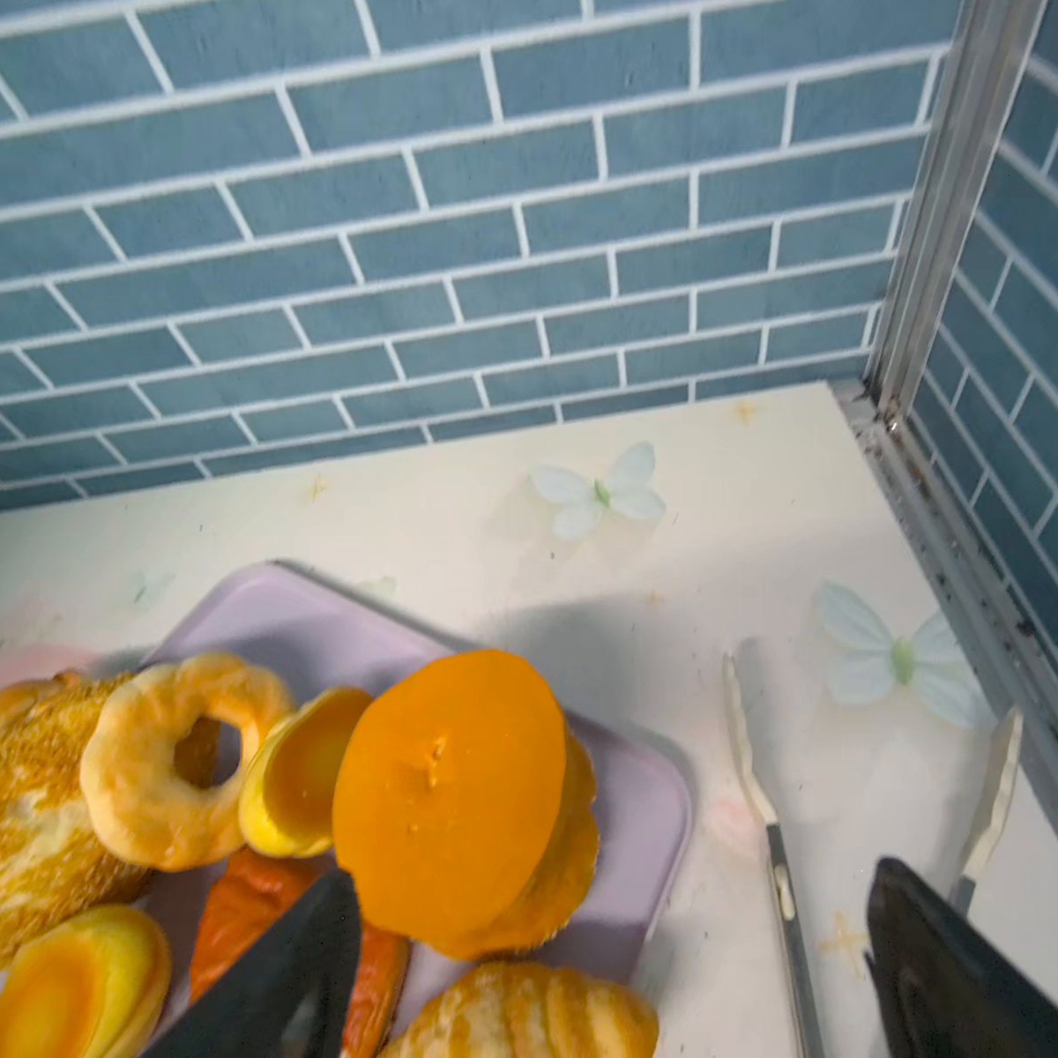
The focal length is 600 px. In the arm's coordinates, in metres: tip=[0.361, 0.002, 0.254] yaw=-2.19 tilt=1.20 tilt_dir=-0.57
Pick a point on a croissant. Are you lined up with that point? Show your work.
Croissant: at (526, 1008)
Spot straight below the gripper: (653, 1031)
Error right in the picture: about -0.052 m
Error up in the picture: about 0.007 m
Picture right, in the arm's axes = (cos(yaw), sin(yaw)) = (cos(-2.19), sin(-2.19)) = (-0.580, -0.814)
Picture up, in the arm's axes = (-sin(yaw), cos(yaw)) = (0.814, -0.580)
Move = error right * picture right + error up * picture up = -0.052 * (-0.580, -0.814) + 0.007 * (0.814, -0.580) = (0.036, 0.038) m
Goal = tip + move = (0.361, 0.002) + (0.036, 0.038) = (0.397, 0.040) m
Length of the move = sqrt(0.036^2 + 0.038^2) = 0.052 m
Lined up (within 0.02 m)? 0.052 >= 0.02, so no
